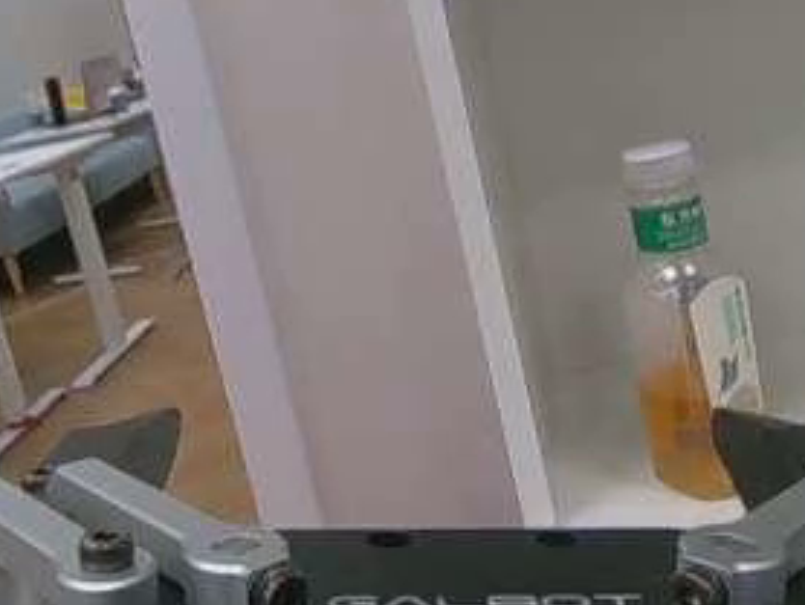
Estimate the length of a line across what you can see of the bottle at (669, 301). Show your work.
Actual size ~ 20.0 cm
Edge pixels: (654, 146), (689, 492)
Size in the image = sqrt((689 - 654)**2 + (492 - 146)**2) = 348 px
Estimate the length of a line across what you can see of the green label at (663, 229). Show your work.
Actual size ~ 3.7 cm
Edge pixels: (636, 234), (705, 222)
Size in the image = sqrt((705 - 636)**2 + (234 - 222)**2) = 70 px
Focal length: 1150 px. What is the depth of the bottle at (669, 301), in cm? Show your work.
Depth = focal length * actual size / size in the image = 1150 * 20.0 / 348 = 66.1 cm
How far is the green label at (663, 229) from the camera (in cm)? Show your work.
Depth = focal length * actual size / size in the image = 1150 * 3.7 / 70 = 60.8 cm
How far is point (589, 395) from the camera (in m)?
0.810
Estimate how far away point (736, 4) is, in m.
0.789
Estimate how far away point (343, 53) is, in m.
0.832
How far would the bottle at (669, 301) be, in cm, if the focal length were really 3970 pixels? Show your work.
Depth = focal length * actual size / size in the image = 3970 * 20.0 / 348 = 228.2 cm
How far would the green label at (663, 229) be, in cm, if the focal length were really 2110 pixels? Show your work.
Depth = focal length * actual size / size in the image = 2110 * 3.7 / 70 = 111.5 cm
